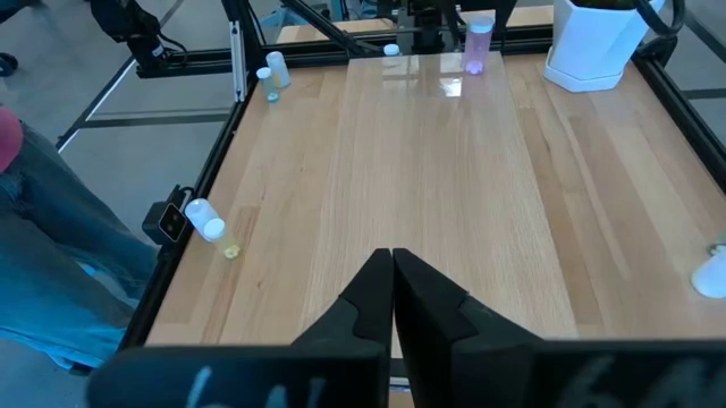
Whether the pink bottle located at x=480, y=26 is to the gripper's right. Yes
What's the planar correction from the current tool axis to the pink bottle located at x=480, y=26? To center the pink bottle located at x=480, y=26 on the tool axis, the gripper moves 117 millimetres to the right and 95 millimetres up.
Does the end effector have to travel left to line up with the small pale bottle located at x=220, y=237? Yes
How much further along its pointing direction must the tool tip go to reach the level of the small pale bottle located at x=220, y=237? About 320 millimetres along the axis.
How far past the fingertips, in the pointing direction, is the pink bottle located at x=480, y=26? 346 millimetres.
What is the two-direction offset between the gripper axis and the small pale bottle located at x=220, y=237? It's 189 millimetres to the left and 147 millimetres down.
